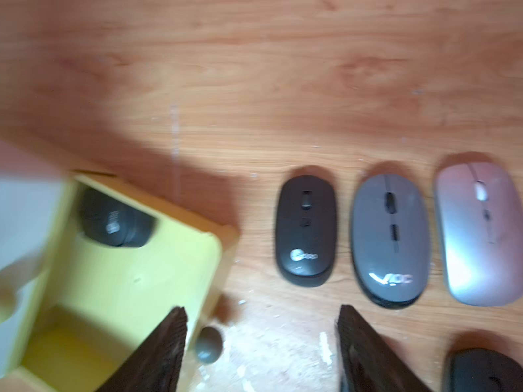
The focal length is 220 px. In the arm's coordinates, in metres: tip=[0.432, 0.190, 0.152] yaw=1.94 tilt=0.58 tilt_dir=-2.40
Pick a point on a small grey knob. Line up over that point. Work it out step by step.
Small grey knob: at (208, 343)
Where the gripper would land: (292, 265)
Gap right in the picture ≈ -0.080 m
Gap up in the picture ≈ -0.074 m
Picture right, in the arm's axes = (cos(yaw), sin(yaw)) = (cos(1.94), sin(1.94)) = (-0.361, 0.933)
Picture up, in the arm's axes = (-sin(yaw), cos(yaw)) = (-0.933, -0.361)
Move = gap right × picture right + gap up × picture up = -0.080 × (-0.361, 0.933) + (-0.074) × (-0.933, -0.361) = (0.098, -0.048) m
Goal = tip + move = (0.432, 0.190) + (0.098, -0.048) = (0.530, 0.142) m
Distance to move = √(0.098² + (-0.048)²) = 0.109 m
Lined up to begin with (within 0.02 m)? 0.109 ≥ 0.02, so no
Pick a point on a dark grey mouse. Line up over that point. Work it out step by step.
Dark grey mouse: at (390, 239)
Where the gripper would land: (292, 265)
Gap right in the picture ≈ 0.081 m
Gap up in the picture ≈ 0.023 m
Picture right, in the arm's axes = (cos(yaw), sin(yaw)) = (cos(1.94), sin(1.94)) = (-0.361, 0.933)
Picture up, in the arm's axes = (-sin(yaw), cos(yaw)) = (-0.933, -0.361)
Move = gap right × picture right + gap up × picture up = 0.081 × (-0.361, 0.933) + 0.023 × (-0.933, -0.361) = (-0.051, 0.067) m
Goal = tip + move = (0.432, 0.190) + (-0.051, 0.067) = (0.381, 0.257) m
Distance to move = √((-0.051)² + 0.067²) = 0.084 m
Lined up to begin with (within 0.02 m)? 0.084 ≥ 0.02, so no
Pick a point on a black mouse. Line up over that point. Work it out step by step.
Black mouse: at (306, 229)
Where the gripper would land: (292, 265)
Gap right in the picture ≈ 0.012 m
Gap up in the picture ≈ 0.029 m
Picture right, in the arm's axes = (cos(yaw), sin(yaw)) = (cos(1.94), sin(1.94)) = (-0.361, 0.933)
Picture up, in the arm's axes = (-sin(yaw), cos(yaw)) = (-0.933, -0.361)
Move = gap right × picture right + gap up × picture up = 0.012 × (-0.361, 0.933) + 0.029 × (-0.933, -0.361) = (-0.031, 0.001) m
Goal = tip + move = (0.432, 0.190) + (-0.031, 0.001) = (0.401, 0.191) m
Distance to move = √((-0.031)² + 0.001²) = 0.031 m
Lined up to begin with (within 0.02 m)? 0.031 ≥ 0.02, so no
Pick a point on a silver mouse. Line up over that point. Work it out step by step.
Silver mouse: at (483, 229)
Where the gripper would land: (292, 265)
Gap right in the picture ≈ 0.149 m
Gap up in the picture ≈ 0.033 m
Picture right, in the arm's axes = (cos(yaw), sin(yaw)) = (cos(1.94), sin(1.94)) = (-0.361, 0.933)
Picture up, in the arm's axes = (-sin(yaw), cos(yaw)) = (-0.933, -0.361)
Move = gap right × picture right + gap up × picture up = 0.149 × (-0.361, 0.933) + 0.033 × (-0.933, -0.361) = (-0.085, 0.127) m
Goal = tip + move = (0.432, 0.190) + (-0.085, 0.127) = (0.347, 0.317) m
Distance to move = √((-0.085)² + 0.127²) = 0.153 m
Lined up to begin with (within 0.02 m)? 0.153 ≥ 0.02, so no
